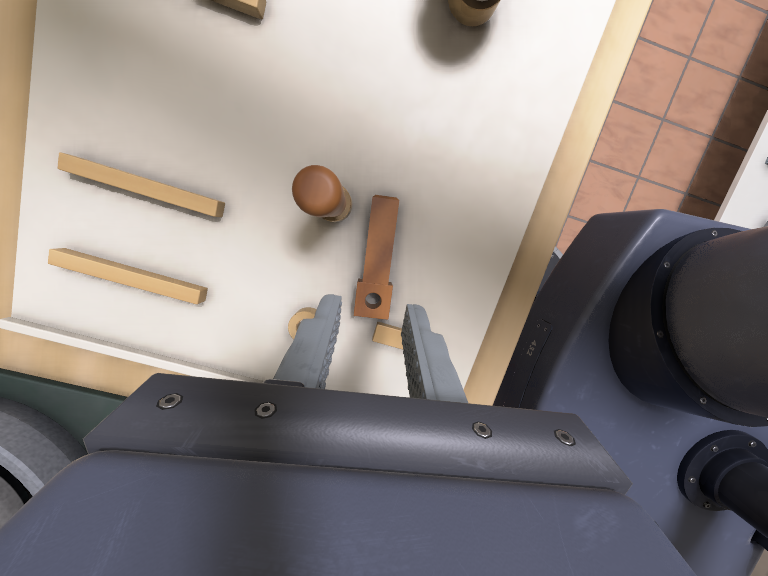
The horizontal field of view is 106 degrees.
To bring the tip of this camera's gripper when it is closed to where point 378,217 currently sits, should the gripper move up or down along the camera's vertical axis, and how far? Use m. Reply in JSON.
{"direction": "up", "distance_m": 0.068}

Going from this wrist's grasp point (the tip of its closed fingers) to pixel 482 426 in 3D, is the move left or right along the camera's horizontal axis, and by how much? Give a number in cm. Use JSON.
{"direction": "right", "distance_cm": 3.0}

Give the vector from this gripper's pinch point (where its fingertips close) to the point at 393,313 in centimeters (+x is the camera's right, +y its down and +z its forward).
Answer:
(1.5, 0.6, 8.4)

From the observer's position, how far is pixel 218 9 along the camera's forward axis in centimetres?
19.9

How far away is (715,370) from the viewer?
0.199m

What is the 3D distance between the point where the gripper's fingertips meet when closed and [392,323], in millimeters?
88

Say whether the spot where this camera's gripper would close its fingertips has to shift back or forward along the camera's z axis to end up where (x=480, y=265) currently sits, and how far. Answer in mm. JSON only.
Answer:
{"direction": "forward", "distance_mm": 79}

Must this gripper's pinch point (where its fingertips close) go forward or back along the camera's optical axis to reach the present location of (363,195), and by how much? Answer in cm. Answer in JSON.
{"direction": "forward", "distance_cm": 6.4}

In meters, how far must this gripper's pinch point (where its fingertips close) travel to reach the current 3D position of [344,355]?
0.103

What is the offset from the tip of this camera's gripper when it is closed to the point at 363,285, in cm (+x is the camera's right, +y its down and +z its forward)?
(-0.9, -1.7, 6.2)

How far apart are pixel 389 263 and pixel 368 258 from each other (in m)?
0.017

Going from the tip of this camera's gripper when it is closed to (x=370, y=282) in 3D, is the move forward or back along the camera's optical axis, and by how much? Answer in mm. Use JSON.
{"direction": "forward", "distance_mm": 62}

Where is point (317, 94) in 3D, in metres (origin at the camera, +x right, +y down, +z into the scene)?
(-0.049, -0.142, 0.212)

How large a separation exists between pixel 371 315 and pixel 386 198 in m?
0.090

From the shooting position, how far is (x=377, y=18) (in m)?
0.205

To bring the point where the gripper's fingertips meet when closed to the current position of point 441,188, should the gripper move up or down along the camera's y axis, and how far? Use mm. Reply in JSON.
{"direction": "up", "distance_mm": 94}

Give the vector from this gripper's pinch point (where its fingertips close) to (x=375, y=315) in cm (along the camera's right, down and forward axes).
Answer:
(0.0, 0.7, 6.7)

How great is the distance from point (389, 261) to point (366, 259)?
18 mm

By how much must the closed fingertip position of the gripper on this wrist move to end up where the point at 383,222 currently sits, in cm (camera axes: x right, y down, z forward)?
(0.6, -6.4, 5.3)

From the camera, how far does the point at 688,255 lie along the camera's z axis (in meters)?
0.229
